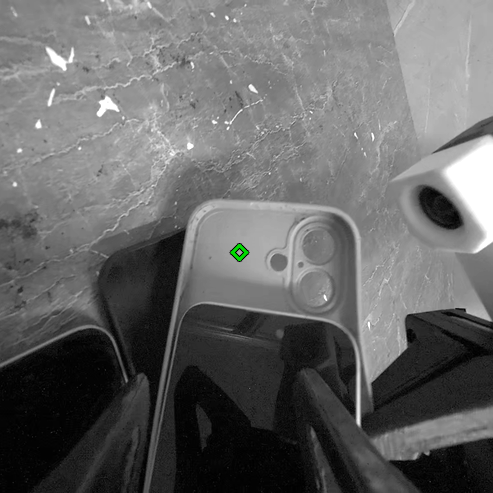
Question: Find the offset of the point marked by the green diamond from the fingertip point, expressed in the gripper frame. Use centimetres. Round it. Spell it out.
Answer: right by one centimetre, up by three centimetres, forward by four centimetres

